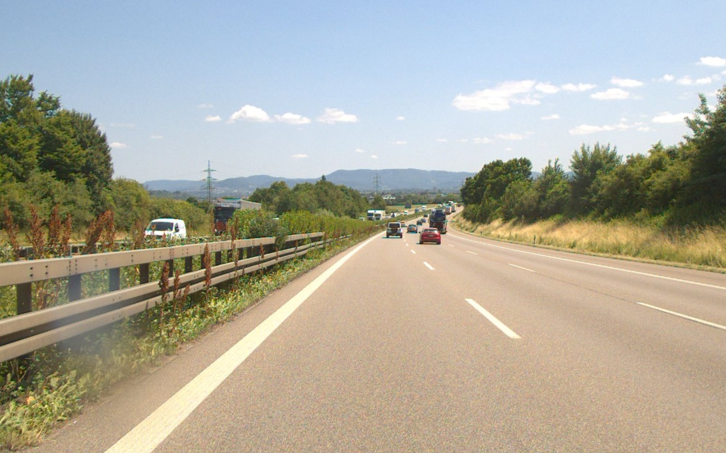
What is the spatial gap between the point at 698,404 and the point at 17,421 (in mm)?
5580

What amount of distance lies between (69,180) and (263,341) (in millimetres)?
64433

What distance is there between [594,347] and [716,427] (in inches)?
163

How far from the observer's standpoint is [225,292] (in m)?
16.3

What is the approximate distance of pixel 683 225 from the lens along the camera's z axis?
48181 mm

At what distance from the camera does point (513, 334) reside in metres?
11.7

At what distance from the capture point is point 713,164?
47.5m

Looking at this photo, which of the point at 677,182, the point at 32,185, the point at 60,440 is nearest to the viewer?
the point at 60,440

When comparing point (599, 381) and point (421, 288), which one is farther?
point (421, 288)

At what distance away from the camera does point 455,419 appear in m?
6.52

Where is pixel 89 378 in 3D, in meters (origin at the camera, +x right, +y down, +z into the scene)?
(-2.47, 1.31, 7.35)

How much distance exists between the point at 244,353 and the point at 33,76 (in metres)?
61.3

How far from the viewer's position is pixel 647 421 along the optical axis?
6.44 metres

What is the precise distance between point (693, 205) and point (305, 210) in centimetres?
2868

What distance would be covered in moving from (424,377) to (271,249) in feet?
54.3

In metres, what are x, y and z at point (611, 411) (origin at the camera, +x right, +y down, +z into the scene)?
(2.13, 1.51, 6.78)

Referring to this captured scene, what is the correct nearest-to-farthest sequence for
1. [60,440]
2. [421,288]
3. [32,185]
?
[60,440] < [421,288] < [32,185]

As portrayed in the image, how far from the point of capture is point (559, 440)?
5880 mm

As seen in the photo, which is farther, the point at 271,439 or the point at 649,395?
the point at 649,395

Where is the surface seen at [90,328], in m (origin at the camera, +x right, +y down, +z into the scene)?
(-2.69, 0.96, 8.06)

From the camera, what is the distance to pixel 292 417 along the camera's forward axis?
6521 millimetres

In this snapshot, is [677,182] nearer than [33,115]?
Yes

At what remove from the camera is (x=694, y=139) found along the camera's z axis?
48.4 meters
